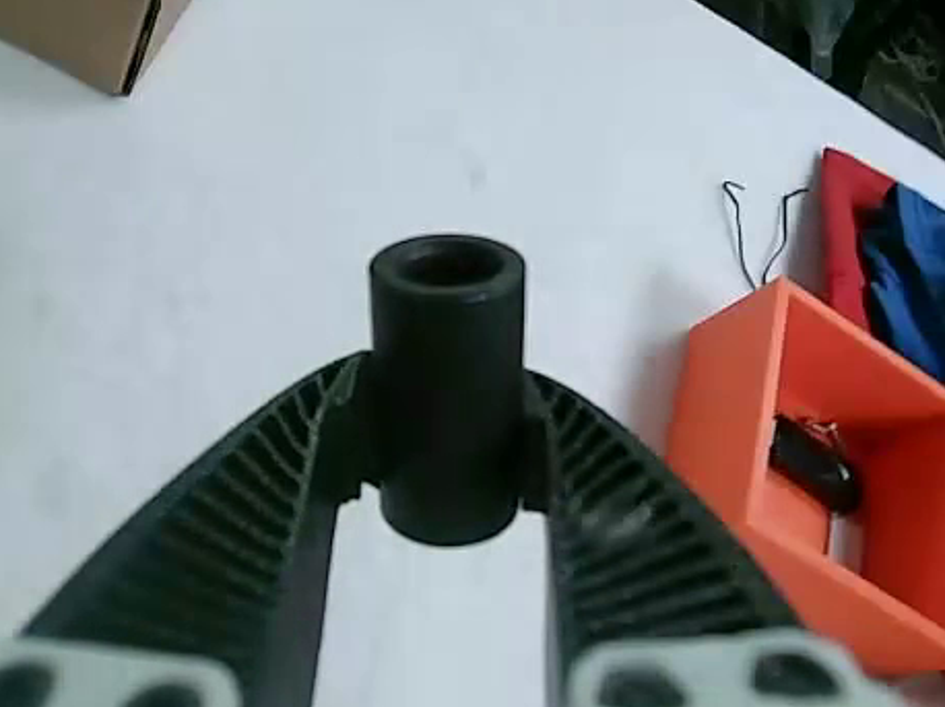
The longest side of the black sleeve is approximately 1.7 inches.
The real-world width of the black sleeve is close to 0.8 inches.
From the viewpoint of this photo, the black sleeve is 4.8 inches away.
